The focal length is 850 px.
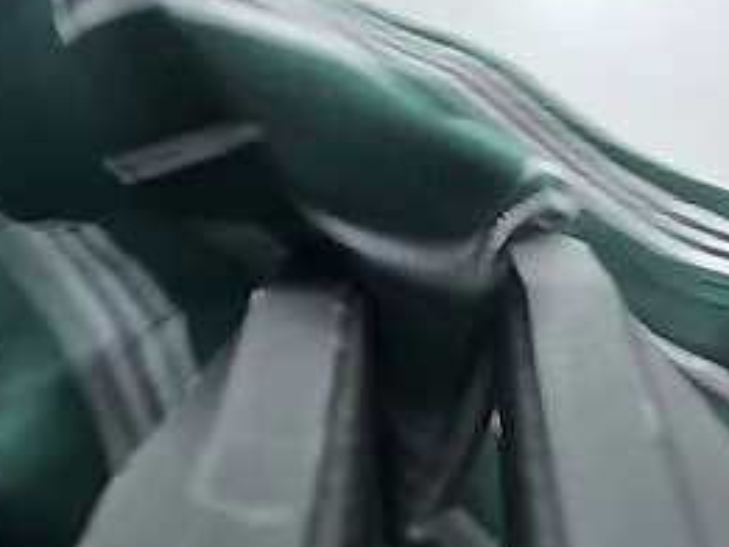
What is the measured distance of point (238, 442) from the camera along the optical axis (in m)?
0.06

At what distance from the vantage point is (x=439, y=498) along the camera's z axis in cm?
9.8

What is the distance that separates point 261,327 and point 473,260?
0.78 inches

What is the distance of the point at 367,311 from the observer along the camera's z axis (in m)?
0.07

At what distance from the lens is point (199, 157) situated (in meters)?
0.09

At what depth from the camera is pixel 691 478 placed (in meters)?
0.06

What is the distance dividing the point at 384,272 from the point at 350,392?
1.4 cm

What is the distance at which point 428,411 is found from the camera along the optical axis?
0.280ft

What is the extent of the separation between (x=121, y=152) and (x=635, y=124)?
0.320ft

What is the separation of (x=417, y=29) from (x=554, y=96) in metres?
0.04

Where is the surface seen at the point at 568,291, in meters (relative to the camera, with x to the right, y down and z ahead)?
(0.017, 0.001, 0.071)

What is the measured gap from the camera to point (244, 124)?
0.08 meters

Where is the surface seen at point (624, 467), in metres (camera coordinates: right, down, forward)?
(0.019, 0.014, 0.060)

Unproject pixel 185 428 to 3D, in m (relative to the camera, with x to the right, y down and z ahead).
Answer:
(-0.013, 0.012, 0.066)

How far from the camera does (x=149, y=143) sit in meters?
0.09

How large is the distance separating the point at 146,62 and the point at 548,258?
0.139 ft

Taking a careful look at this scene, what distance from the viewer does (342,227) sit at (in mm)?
78

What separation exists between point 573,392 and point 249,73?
41 millimetres
